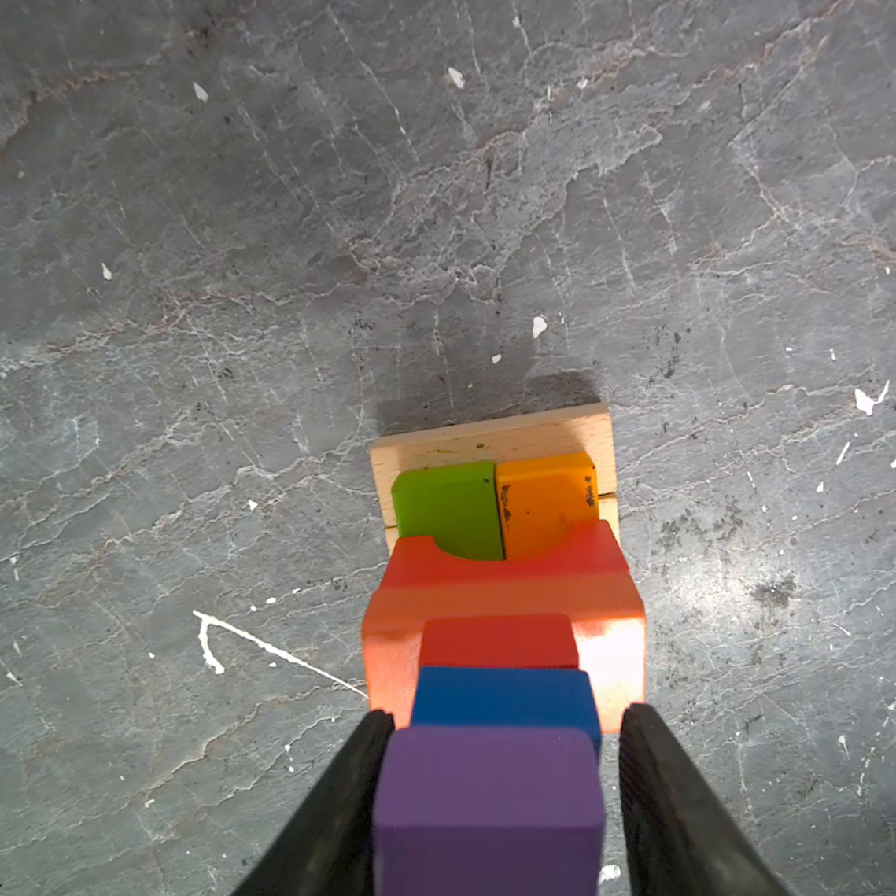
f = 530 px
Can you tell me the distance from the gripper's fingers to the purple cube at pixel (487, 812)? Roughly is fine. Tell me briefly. It's 0.03 m.
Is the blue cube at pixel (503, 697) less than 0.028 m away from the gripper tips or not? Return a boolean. true
